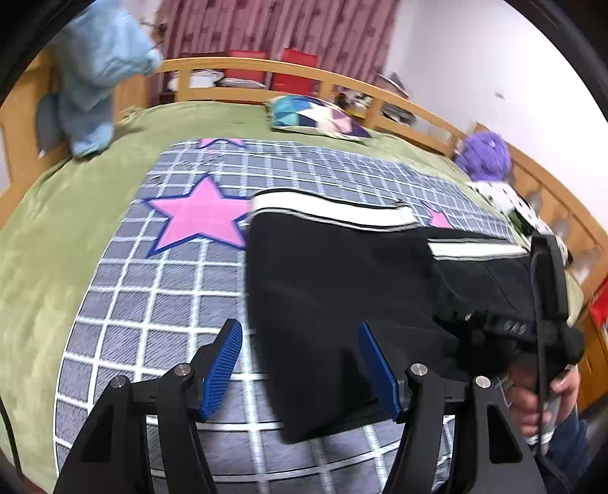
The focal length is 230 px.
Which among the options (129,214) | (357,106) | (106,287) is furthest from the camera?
(357,106)

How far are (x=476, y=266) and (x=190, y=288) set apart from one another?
1.435 feet

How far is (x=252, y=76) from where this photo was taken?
1555mm

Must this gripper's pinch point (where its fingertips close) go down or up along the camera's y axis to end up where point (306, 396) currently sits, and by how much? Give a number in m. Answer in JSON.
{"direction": "down", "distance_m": 0.052}

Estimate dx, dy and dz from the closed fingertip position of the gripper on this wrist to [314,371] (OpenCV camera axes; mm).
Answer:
(10, 36, 14)

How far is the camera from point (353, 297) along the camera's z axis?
0.206m

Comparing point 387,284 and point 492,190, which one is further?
point 492,190

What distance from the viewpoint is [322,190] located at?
1.272 ft

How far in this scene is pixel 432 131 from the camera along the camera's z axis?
4.603 ft

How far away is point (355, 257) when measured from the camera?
237 millimetres

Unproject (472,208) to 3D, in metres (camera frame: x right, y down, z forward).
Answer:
(0.527, -0.170, 0.561)

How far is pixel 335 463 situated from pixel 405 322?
141mm

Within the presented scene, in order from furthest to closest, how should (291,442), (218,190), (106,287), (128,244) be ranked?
1. (218,190)
2. (128,244)
3. (106,287)
4. (291,442)

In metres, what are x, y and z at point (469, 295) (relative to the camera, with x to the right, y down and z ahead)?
(0.250, 0.046, 0.279)

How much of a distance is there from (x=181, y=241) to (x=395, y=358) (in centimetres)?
24.7

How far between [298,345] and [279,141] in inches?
21.22

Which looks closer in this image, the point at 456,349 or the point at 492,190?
the point at 456,349

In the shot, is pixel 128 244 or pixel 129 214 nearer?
pixel 128 244

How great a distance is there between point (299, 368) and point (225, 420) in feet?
0.219

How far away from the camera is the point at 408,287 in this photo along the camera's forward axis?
0.234m

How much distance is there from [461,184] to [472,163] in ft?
1.341

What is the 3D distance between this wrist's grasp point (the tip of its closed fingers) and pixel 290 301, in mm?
53

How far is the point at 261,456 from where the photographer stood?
0.117m

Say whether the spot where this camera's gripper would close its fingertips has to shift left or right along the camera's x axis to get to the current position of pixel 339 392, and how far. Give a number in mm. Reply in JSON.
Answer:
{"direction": "right", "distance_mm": 26}

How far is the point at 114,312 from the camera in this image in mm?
160

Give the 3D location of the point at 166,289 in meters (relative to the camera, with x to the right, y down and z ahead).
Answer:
(-0.127, 0.024, 0.196)

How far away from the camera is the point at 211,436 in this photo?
0.391ft
